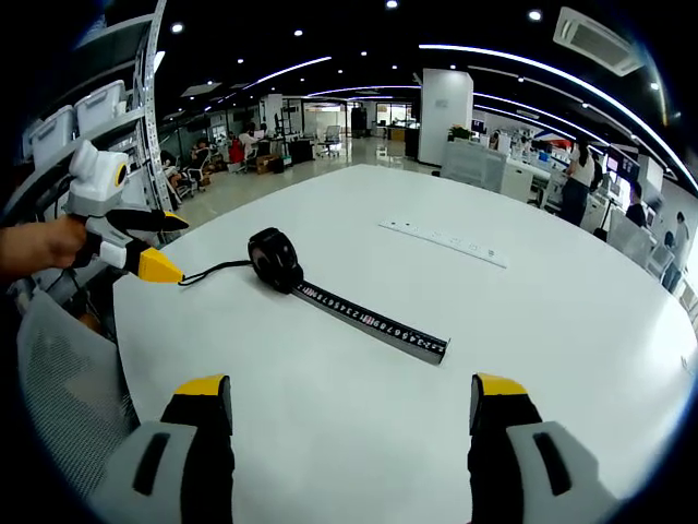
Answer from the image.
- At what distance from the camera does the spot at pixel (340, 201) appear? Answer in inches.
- ~25.6in.
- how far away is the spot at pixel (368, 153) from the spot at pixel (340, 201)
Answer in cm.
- ~498.0cm.
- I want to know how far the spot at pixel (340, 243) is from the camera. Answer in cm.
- ~45.0cm.
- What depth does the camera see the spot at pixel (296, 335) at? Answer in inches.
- ~10.8in.
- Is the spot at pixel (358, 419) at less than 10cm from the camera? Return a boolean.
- False
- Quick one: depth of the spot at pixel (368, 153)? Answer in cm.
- ~492.0cm.
